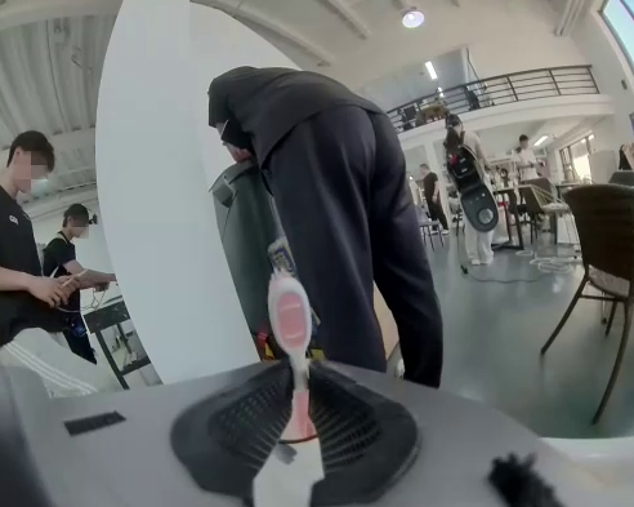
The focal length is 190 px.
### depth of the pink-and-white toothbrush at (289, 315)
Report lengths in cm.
9.7 centimeters from the camera.

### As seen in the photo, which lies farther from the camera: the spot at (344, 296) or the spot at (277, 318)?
The spot at (344, 296) lies farther out.

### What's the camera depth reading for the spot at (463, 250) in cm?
I'd estimate 231.1 centimeters.

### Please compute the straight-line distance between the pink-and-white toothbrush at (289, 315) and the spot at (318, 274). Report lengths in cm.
Looks like 28.9 centimeters.

